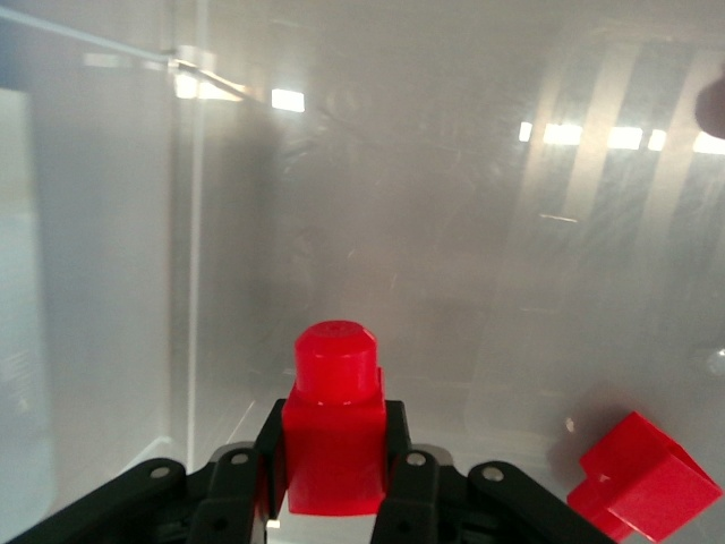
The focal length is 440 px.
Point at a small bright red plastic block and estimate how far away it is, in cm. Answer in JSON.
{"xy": [333, 413], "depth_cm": 13.0}
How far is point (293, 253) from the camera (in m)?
0.202
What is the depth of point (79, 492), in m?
0.227
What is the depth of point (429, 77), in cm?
17.6
